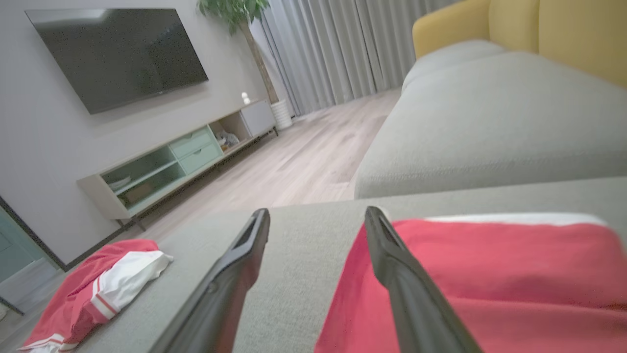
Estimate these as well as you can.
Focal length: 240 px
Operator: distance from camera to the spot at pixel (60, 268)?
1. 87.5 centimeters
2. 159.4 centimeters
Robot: 2
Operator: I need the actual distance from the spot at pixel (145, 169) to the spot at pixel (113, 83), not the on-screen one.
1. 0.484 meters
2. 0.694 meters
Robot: 2
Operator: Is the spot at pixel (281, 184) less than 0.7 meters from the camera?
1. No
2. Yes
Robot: 1
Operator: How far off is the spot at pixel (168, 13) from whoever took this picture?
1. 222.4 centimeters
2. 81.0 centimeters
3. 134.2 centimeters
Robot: 1
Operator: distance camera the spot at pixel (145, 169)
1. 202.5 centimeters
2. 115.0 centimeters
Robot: 1
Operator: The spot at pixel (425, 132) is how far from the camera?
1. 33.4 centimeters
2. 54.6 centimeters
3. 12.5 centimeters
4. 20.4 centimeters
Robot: 2
